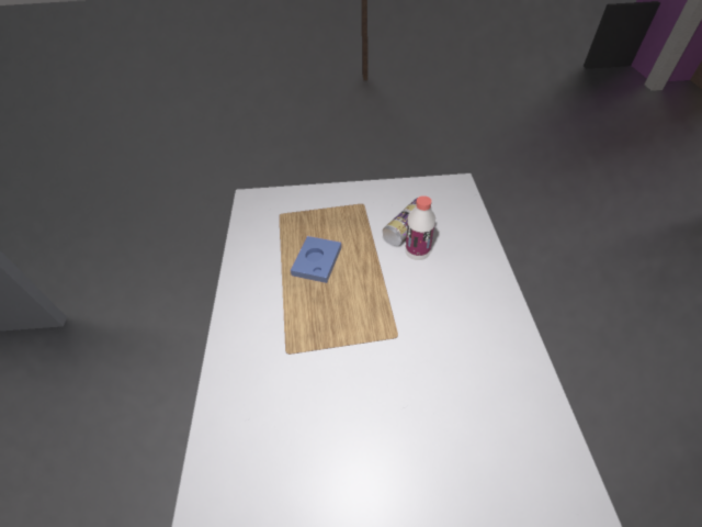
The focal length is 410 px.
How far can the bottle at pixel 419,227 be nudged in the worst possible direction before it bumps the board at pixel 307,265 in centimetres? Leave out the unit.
14.4

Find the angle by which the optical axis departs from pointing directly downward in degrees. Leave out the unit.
41

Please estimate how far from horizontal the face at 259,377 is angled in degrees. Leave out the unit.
0

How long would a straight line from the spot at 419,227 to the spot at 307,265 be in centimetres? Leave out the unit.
25.0

